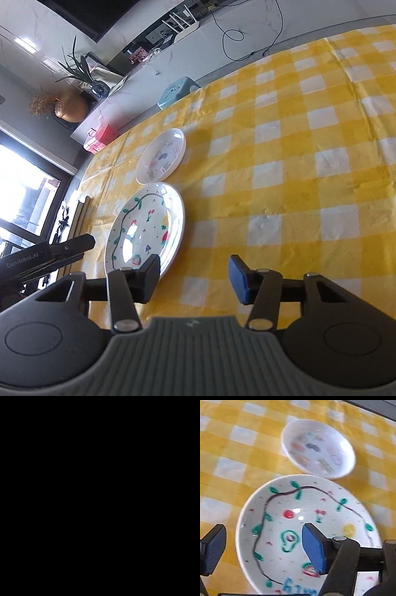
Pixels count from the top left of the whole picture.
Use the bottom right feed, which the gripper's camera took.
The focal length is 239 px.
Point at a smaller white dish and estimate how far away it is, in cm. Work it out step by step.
Location: (318, 449)
Endpoints: (285, 426), (350, 471)
Apparent size = sqrt((350 - 285)**2 + (471 - 426)**2) = 79 px
Physical size ~ 9.8 cm
Depth = focal length * physical size / apparent size = 239 * 9.8 / 79 = 29.6 cm
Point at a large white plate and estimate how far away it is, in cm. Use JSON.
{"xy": [310, 514], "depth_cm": 23.0}
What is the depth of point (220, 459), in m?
0.26
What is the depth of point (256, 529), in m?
0.21
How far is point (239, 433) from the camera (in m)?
0.29
